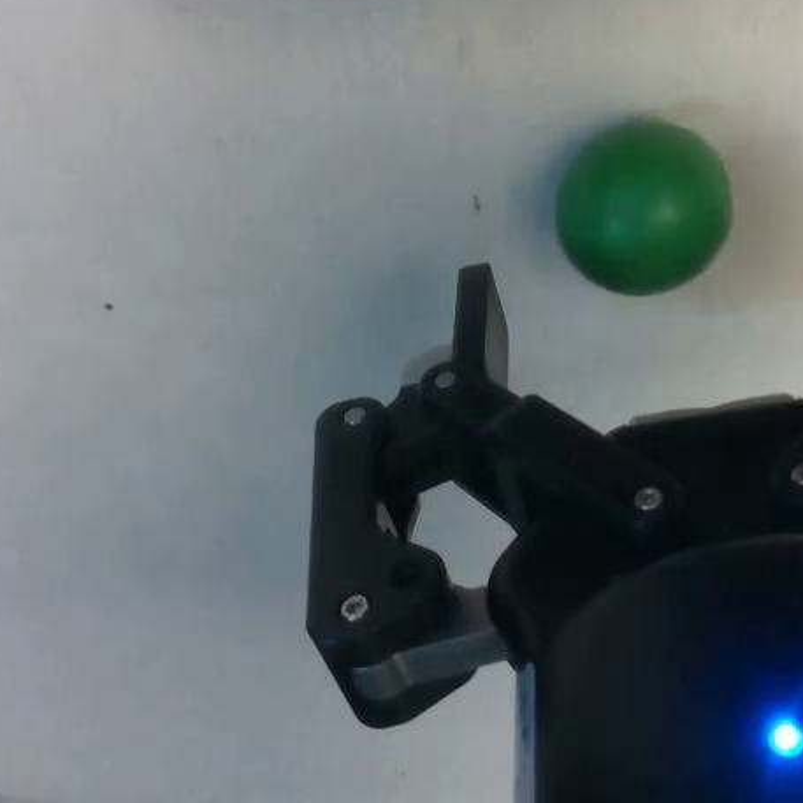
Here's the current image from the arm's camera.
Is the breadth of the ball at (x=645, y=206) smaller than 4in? Yep.
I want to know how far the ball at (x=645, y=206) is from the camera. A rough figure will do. 10in or so.
